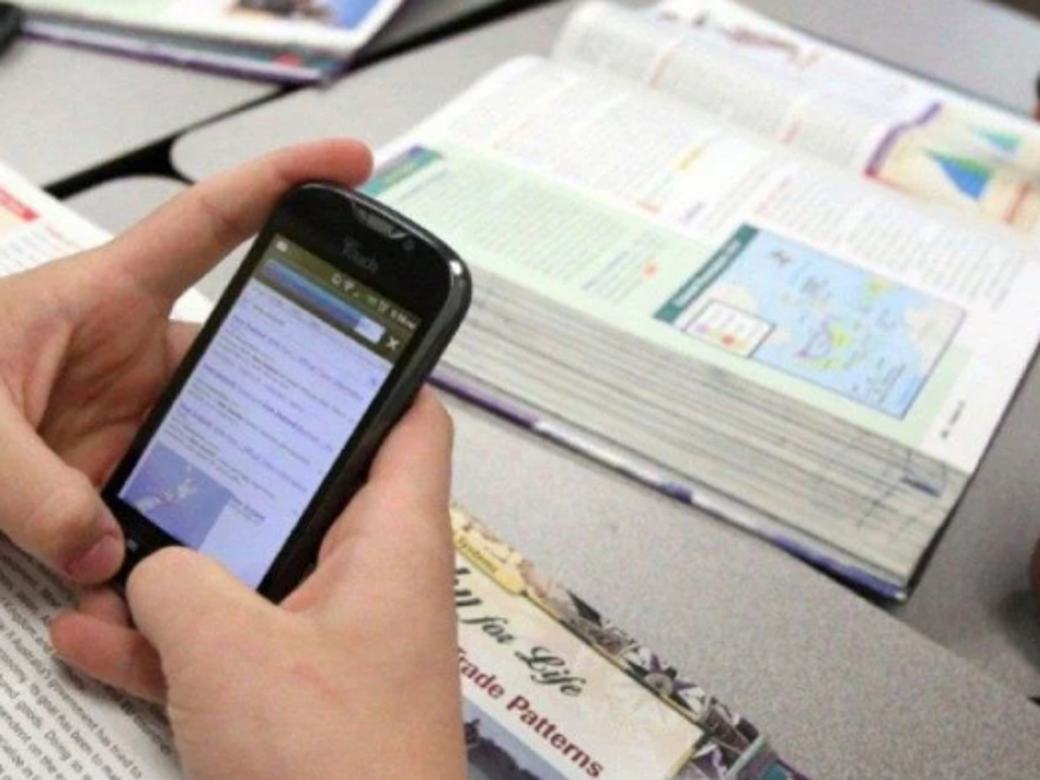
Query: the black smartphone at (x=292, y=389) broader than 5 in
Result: no
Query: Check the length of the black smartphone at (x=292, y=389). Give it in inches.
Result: 4.8
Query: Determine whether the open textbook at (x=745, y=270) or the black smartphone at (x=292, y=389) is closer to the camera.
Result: black smartphone
